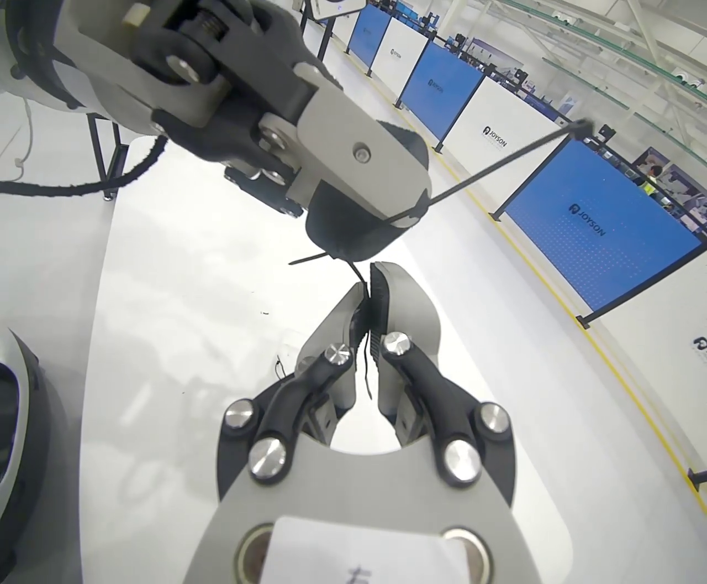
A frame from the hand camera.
Looking through the camera, the spot at pixel 612,492 is about 5 ft away.
From the viewpoint of this photo, the spot at pixel 353,41 is 15 ft away.
The spot at pixel 91,288 has a depth from the camera of 3 ft.
The z-distance from the camera to the spot at pixel 114,348 is 1 ft.
In terms of distance to the camera, between the spot at pixel 476,308 and the spot at pixel 99,423 the larger belongs to the spot at pixel 476,308.
The depth at the spot at pixel 507,116 is 10 ft.
